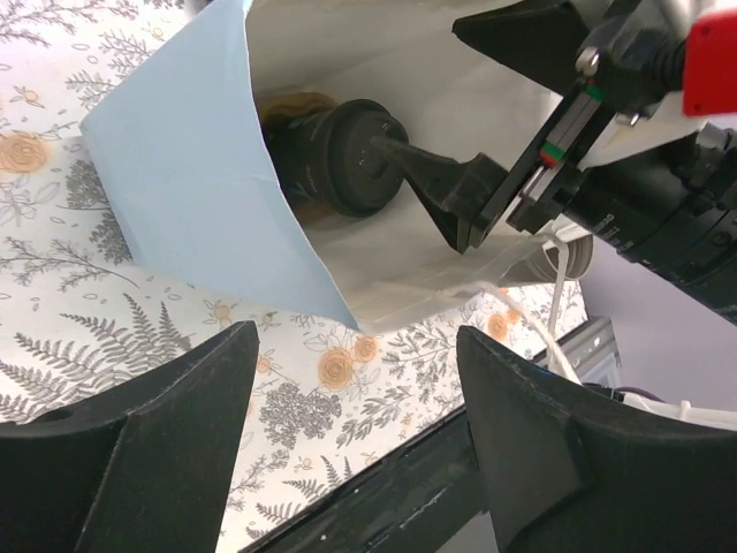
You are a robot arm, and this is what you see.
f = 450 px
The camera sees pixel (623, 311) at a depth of 759 millimetres.
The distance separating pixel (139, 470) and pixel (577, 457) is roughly 69 millimetres.
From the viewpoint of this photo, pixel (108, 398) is 85 millimetres away.
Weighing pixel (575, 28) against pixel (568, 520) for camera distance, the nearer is pixel (568, 520).
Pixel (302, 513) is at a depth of 414 millimetres.
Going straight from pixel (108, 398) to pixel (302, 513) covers 381 millimetres.
